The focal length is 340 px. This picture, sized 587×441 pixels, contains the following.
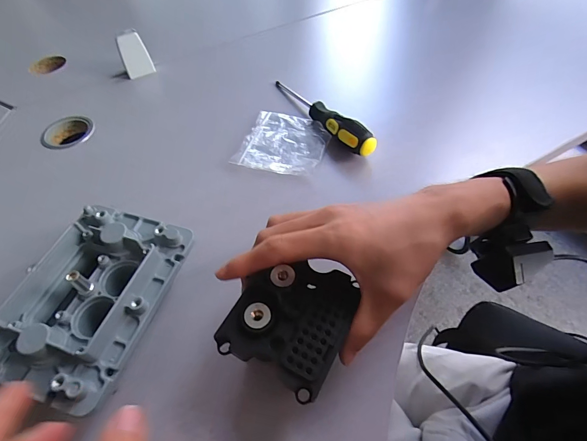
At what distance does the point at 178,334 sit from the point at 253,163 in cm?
20.5

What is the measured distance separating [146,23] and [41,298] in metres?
1.127

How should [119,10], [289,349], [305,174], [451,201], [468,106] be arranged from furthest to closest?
[119,10] > [468,106] > [305,174] > [451,201] > [289,349]

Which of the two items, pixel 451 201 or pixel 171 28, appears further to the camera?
pixel 171 28

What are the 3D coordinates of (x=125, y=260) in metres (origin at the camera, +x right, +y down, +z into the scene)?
(-0.142, 0.034, 0.288)

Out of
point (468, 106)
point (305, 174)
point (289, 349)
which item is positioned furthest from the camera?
point (468, 106)

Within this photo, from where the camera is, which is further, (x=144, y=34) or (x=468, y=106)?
(x=144, y=34)

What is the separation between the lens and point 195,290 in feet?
1.031

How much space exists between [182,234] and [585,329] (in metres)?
1.225

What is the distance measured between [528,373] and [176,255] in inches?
15.38

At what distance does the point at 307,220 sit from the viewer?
0.239 meters

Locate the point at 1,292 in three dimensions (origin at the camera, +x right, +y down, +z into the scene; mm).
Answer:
(-290, 71, 340)

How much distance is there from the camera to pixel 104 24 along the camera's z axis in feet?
3.685

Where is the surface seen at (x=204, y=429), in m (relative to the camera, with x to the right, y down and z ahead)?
(-0.064, 0.151, 0.247)

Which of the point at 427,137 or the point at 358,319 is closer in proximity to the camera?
the point at 358,319

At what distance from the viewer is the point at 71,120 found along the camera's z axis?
476 millimetres

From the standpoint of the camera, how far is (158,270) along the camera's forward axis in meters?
0.281

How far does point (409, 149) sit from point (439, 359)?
2.357 feet

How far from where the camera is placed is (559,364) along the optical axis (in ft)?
1.215

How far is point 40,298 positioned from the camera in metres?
0.272

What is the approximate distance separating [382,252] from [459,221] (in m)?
0.065

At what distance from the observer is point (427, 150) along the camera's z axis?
1008mm

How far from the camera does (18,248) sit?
38.3 centimetres
